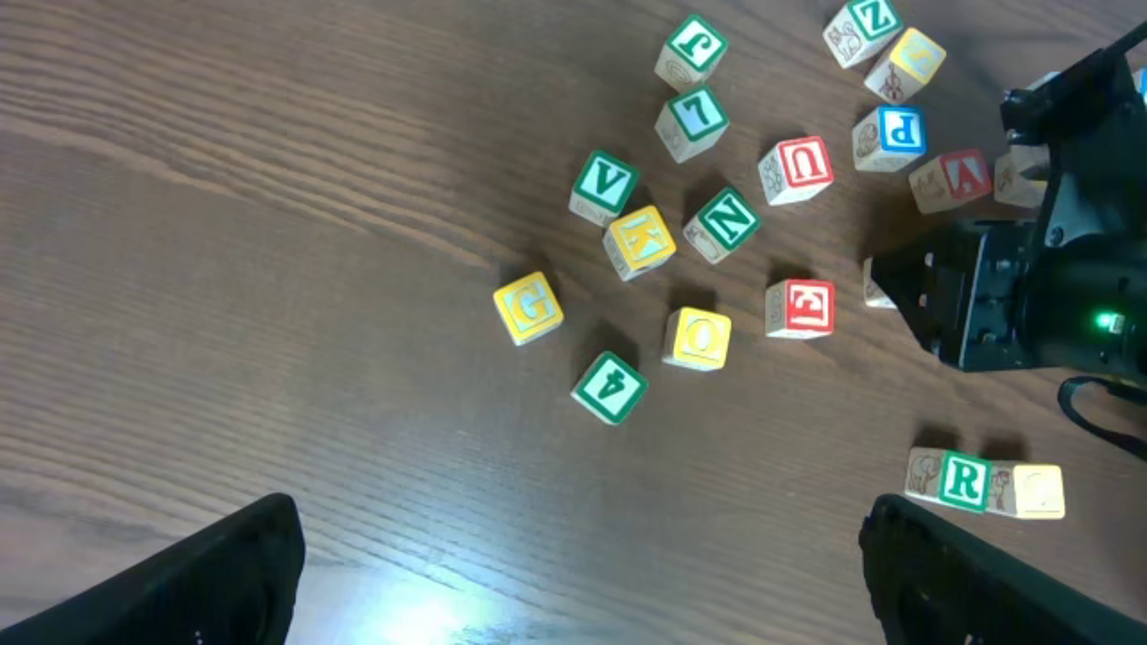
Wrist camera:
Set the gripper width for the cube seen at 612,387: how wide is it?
~3.1cm
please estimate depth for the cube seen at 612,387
~31.8cm
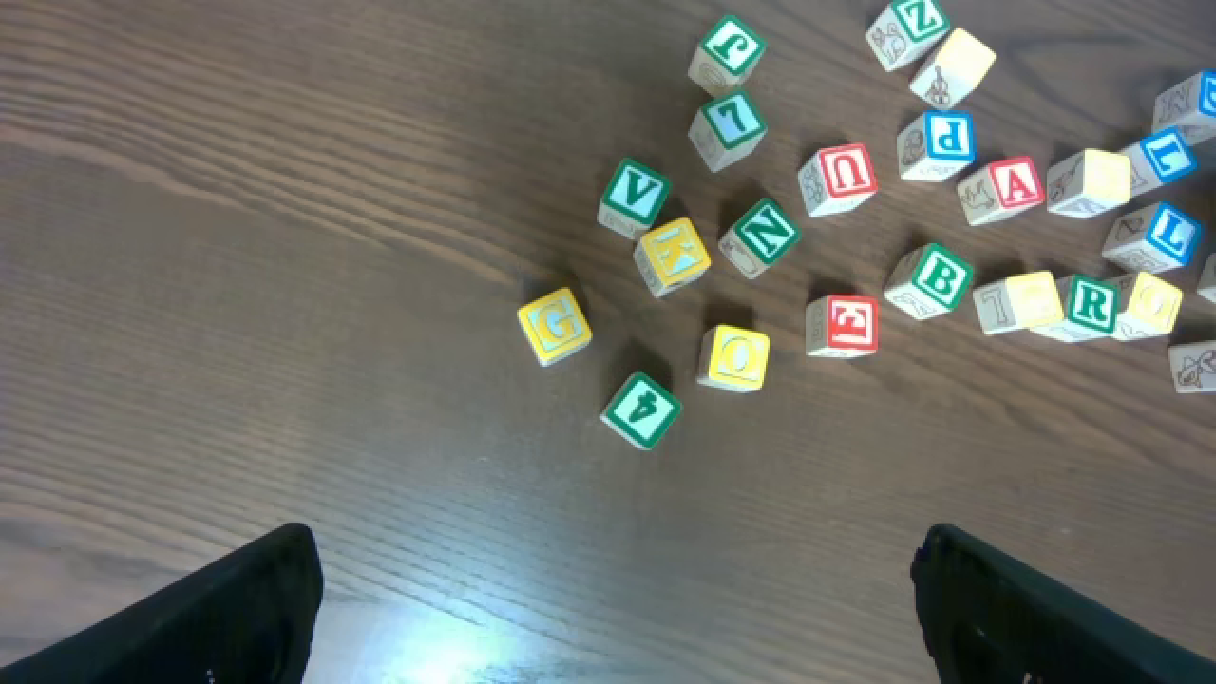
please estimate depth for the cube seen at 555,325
~32.0cm
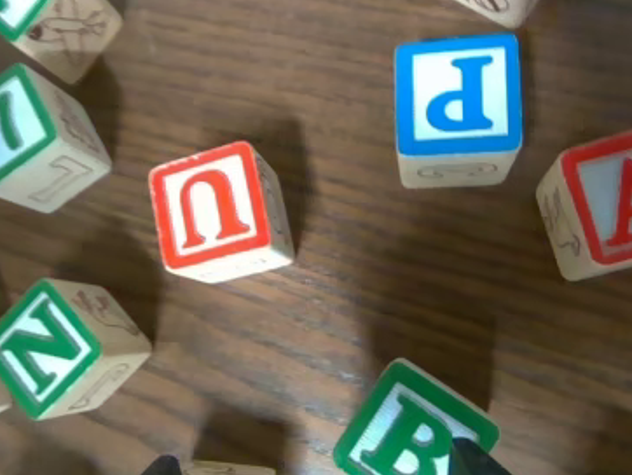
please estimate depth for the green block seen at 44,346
~15.7cm
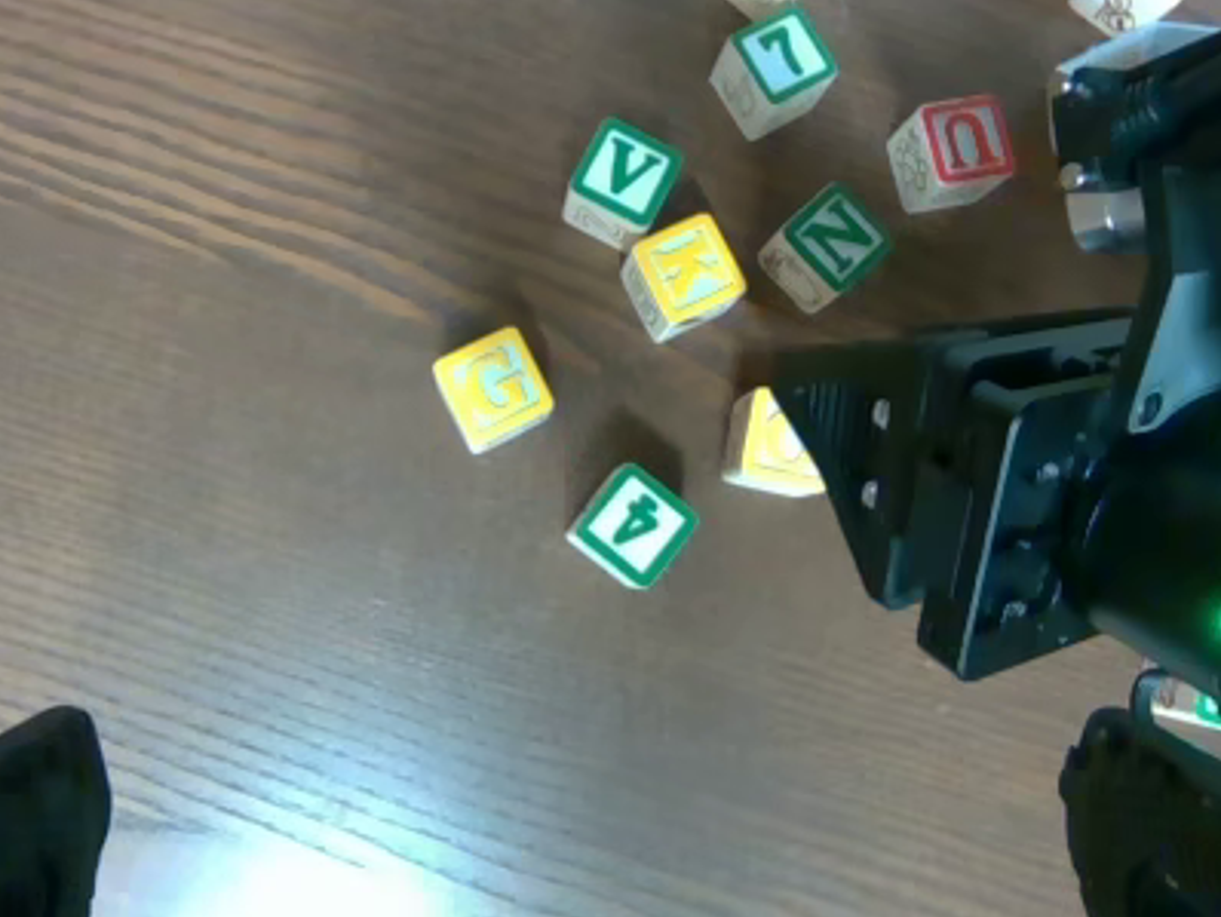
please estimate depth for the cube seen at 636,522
~31.8cm
